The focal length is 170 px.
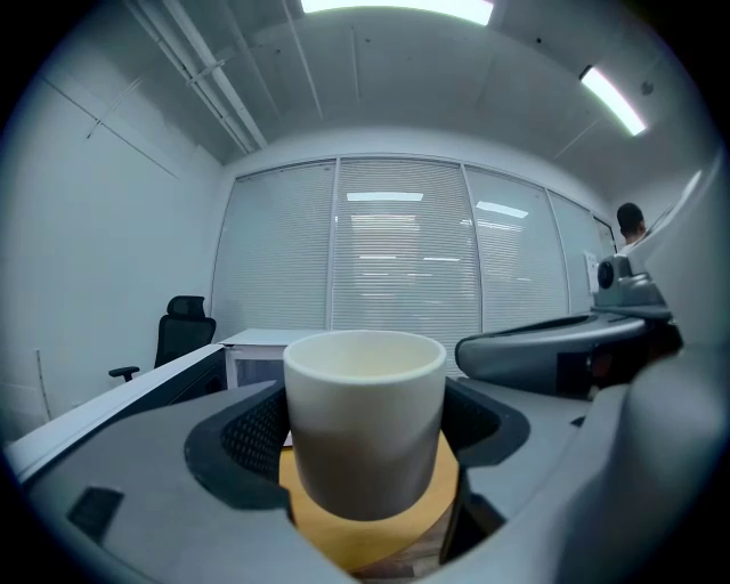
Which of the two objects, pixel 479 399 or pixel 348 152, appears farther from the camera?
pixel 348 152

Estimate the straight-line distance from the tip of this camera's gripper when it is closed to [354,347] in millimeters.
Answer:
23

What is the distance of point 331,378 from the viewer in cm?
6.3

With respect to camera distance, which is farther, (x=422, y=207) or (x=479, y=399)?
(x=422, y=207)

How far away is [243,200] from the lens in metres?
1.347

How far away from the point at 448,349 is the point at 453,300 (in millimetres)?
358

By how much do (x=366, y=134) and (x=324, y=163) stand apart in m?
0.550

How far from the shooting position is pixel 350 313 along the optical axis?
47.18 inches

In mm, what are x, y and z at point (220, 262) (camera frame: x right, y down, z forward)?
(-1326, -273, 1297)

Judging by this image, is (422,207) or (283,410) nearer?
(283,410)

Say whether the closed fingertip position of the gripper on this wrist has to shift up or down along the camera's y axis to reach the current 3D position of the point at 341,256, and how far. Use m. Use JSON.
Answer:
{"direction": "up", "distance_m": 0.322}

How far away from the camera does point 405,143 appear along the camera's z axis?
4.324 feet

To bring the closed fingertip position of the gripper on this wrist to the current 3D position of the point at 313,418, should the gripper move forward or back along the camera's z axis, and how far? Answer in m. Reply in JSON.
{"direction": "back", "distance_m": 0.043}

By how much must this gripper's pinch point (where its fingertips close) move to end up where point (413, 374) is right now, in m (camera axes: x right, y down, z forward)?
(0.012, -0.019, -0.043)

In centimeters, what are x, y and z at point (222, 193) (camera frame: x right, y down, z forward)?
(-149.1, -104.2, 134.8)

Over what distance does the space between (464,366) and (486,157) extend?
221.2 centimetres

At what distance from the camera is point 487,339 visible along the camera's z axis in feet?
0.275

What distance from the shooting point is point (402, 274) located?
121.3 centimetres

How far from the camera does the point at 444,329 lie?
1.157 metres

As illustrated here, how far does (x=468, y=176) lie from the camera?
1272mm

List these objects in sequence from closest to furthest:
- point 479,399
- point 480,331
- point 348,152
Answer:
1. point 479,399
2. point 480,331
3. point 348,152

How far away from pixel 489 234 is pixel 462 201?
1.185 feet

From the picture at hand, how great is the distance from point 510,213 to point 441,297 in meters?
1.095

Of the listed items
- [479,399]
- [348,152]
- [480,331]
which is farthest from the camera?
[348,152]

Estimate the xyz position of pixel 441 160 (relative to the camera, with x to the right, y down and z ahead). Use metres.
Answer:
(0.702, -1.217, 1.273)

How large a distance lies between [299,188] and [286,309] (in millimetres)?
1046

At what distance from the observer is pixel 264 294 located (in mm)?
1251
